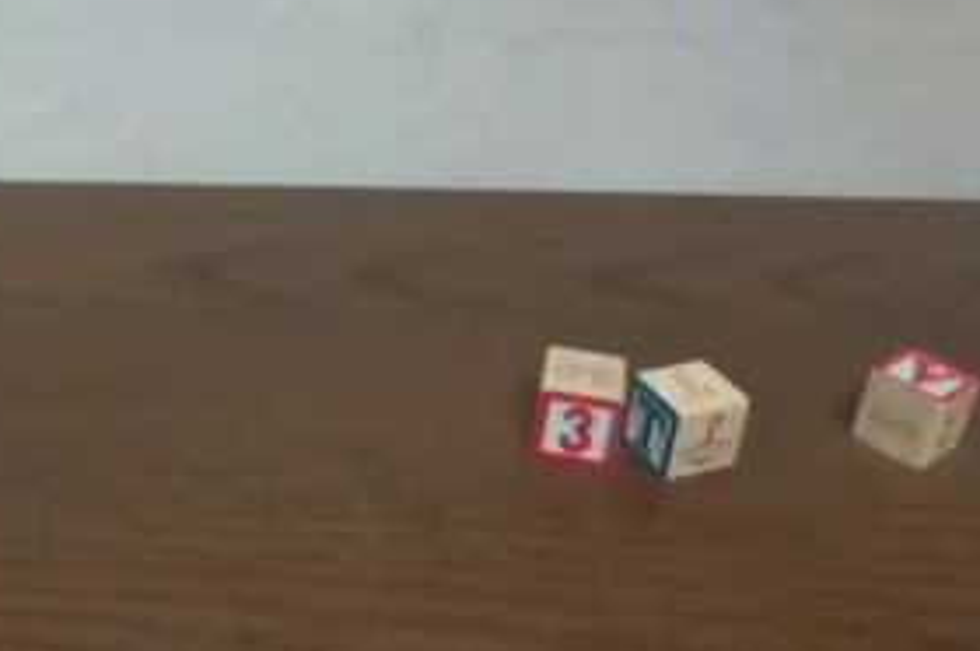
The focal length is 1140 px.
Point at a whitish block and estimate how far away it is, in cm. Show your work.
Location: (684, 404)
Edges: (628, 420), (743, 420)
Size in pixels = 743 - 628 = 115 px
Real size ≈ 3.9 cm
Distance from the camera = focal length × real size / size in pixels = 1140 × 3.9 / 115 = 38.7 cm
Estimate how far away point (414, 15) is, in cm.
56.3
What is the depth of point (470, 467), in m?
0.405
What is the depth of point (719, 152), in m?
0.607
